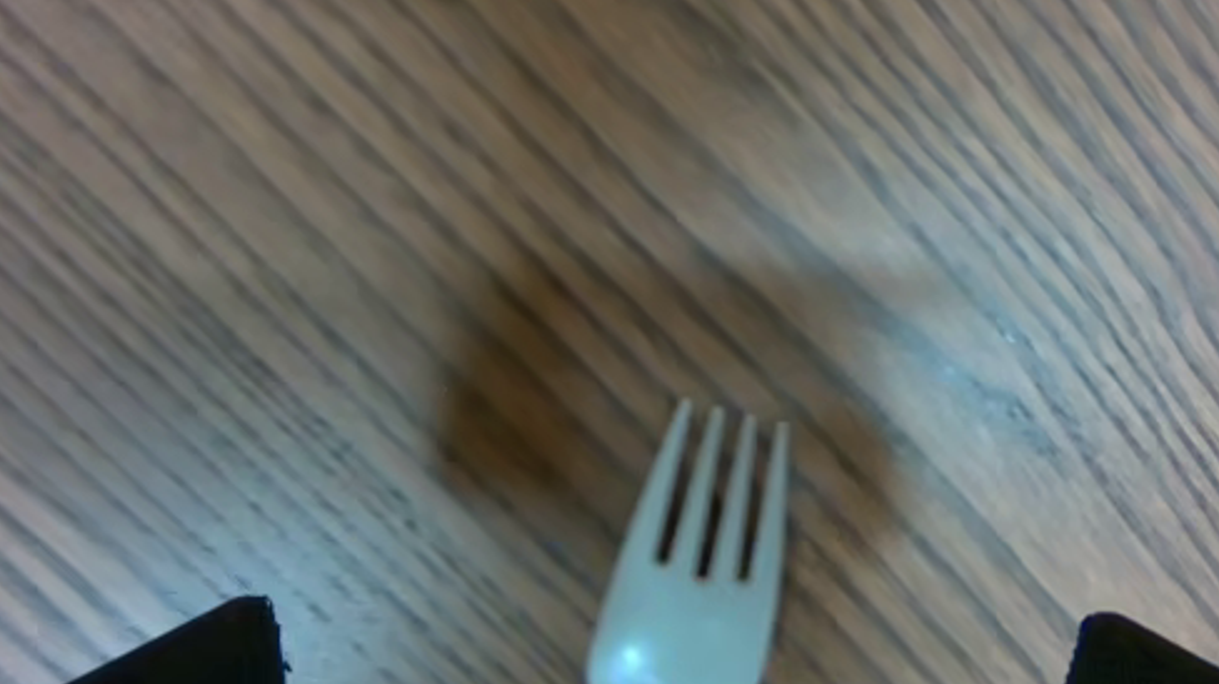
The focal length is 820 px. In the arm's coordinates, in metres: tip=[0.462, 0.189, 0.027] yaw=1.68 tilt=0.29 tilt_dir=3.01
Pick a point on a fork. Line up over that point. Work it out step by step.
Fork: at (680, 650)
Where the gripper would land: (661, 548)
Error right in the picture: about 0.002 m
Error up in the picture: about -0.014 m
Picture right, in the arm's axes = (cos(yaw), sin(yaw)) = (cos(1.68), sin(1.68)) = (-0.109, 0.994)
Picture up, in the arm's axes = (-sin(yaw), cos(yaw)) = (-0.994, -0.109)
Move = error right * picture right + error up * picture up = 0.002 * (-0.109, 0.994) + (-0.014) * (-0.994, -0.109) = (0.014, 0.004) m
Target = tip + move = (0.462, 0.189) + (0.014, 0.004) = (0.476, 0.193) m
Distance to move = sqrt(0.014^2 + 0.004^2) = 0.015 m
Already lined up (within 0.02 m)? 0.015 < 0.02, so yes
